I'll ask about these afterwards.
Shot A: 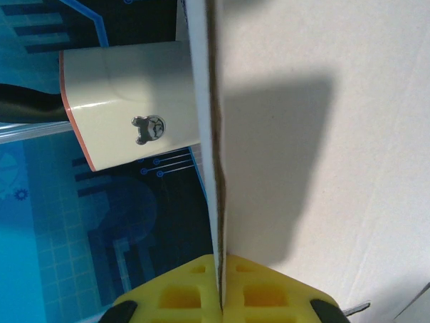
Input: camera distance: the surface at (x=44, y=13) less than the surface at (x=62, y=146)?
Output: Yes.
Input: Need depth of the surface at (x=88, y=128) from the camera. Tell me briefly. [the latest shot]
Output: Depth: 0.324 m.
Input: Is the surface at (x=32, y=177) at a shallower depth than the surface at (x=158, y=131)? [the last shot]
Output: No.
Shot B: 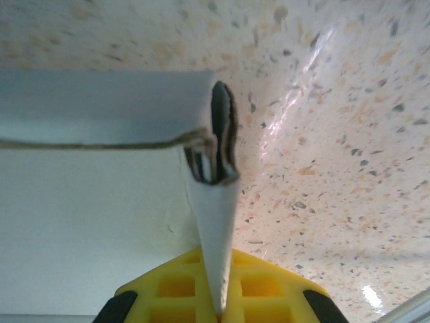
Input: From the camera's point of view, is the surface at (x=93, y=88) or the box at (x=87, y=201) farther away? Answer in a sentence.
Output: The more distant is the box at (x=87, y=201).
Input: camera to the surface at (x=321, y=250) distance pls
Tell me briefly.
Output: Looks like 0.120 m.
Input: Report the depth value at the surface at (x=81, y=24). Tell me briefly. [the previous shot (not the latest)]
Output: Somewhere near 0.547 m.
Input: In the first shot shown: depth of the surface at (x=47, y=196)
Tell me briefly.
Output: Maybe 0.683 m.
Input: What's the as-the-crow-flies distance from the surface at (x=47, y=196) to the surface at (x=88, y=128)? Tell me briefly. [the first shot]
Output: ~0.462 m
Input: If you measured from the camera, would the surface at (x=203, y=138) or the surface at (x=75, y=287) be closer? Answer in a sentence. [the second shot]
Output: The surface at (x=203, y=138) is the nearer one.
